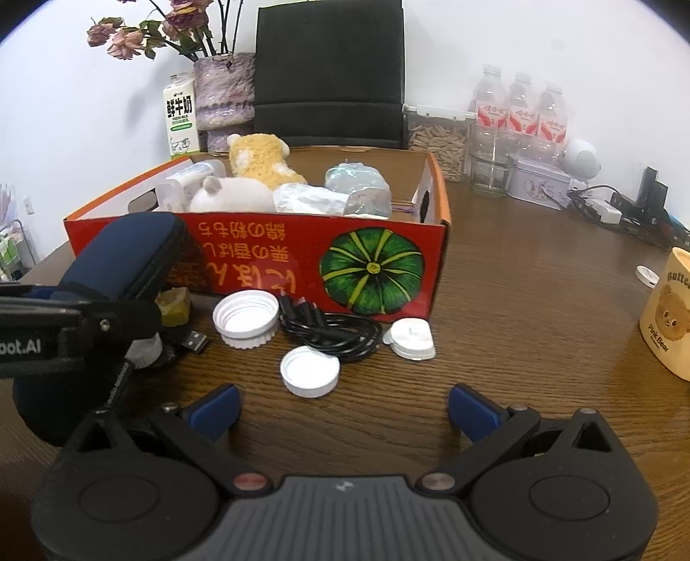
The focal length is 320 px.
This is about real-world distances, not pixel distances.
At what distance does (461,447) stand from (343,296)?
4.29 inches

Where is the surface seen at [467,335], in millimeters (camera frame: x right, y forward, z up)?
(78, 196, -15)

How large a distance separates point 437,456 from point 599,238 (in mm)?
426

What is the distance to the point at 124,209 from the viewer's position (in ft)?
0.90

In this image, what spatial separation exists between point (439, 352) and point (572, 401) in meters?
0.09

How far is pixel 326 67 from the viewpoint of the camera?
40.3cm

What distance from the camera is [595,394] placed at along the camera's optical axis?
15.1 centimetres

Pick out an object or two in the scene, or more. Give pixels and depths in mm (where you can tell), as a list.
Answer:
- case (130, 255): 138 mm
- coiled black cable (337, 332)

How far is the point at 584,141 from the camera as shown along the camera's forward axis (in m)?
0.41

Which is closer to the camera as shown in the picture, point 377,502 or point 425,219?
point 377,502

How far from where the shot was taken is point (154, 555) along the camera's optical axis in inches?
1.24

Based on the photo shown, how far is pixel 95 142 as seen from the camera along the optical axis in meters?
0.65

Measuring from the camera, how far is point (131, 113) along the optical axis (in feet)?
1.94

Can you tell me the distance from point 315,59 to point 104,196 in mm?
380

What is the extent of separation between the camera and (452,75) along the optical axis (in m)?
0.45

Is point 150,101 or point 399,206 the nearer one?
point 399,206

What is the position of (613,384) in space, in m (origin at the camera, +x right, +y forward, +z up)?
(0.179, 0.155, -0.048)

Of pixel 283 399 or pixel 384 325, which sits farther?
pixel 384 325
